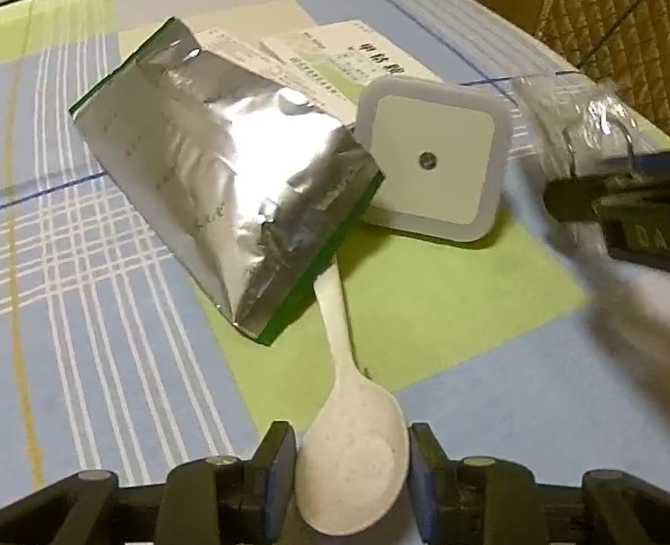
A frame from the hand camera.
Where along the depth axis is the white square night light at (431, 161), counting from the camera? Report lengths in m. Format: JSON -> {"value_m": 0.235}
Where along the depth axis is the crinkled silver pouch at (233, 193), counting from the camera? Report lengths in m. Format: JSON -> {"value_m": 0.217}
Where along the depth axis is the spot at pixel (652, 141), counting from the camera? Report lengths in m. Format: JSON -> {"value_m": 0.330}
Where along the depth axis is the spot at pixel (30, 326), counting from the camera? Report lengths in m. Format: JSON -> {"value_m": 0.209}
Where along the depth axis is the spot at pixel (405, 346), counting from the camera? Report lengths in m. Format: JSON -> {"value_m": 0.211}
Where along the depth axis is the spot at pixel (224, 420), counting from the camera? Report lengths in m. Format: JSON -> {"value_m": 0.187}
